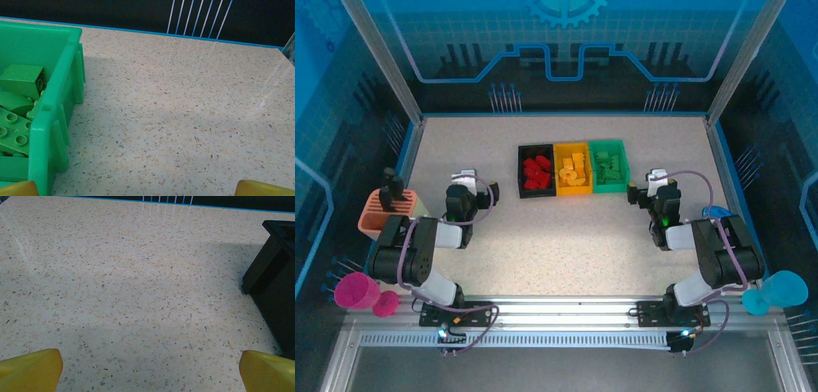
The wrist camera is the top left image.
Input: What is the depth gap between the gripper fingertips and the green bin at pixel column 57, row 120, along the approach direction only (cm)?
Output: 4.8 centimetres.
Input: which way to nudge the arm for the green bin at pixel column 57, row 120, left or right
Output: Left.
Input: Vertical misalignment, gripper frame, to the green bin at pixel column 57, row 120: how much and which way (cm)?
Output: Up by 1.2 centimetres.
